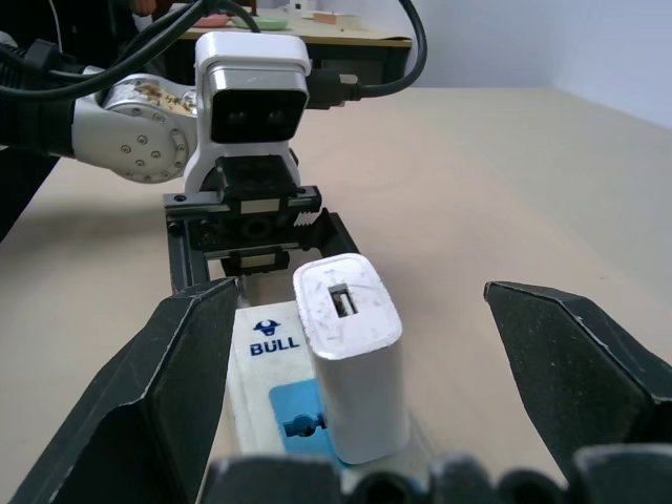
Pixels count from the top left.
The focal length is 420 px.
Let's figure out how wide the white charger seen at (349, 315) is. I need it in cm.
2.2 centimetres

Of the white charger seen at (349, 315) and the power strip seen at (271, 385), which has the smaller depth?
The white charger

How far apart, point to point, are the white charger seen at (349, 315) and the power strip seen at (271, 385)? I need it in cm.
5.3 centimetres

